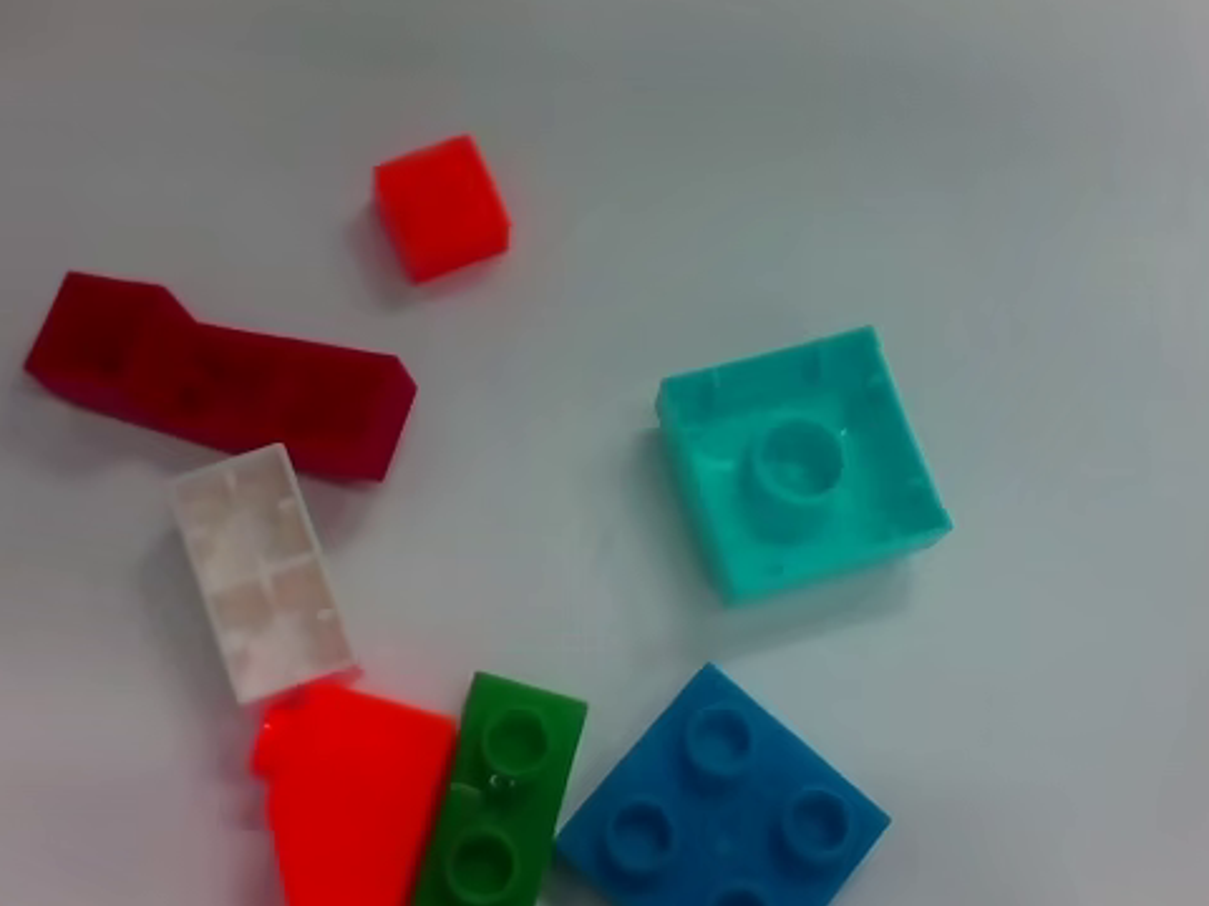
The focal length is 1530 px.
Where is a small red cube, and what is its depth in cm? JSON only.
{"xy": [439, 205], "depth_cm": 22.0}
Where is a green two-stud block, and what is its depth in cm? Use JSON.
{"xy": [489, 846], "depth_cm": 19.0}
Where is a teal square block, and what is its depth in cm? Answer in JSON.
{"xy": [799, 466], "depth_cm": 21.3}
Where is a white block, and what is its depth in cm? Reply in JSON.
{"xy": [238, 507], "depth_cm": 19.9}
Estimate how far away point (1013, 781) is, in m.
0.208
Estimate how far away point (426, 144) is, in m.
0.232
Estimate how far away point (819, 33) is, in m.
0.244
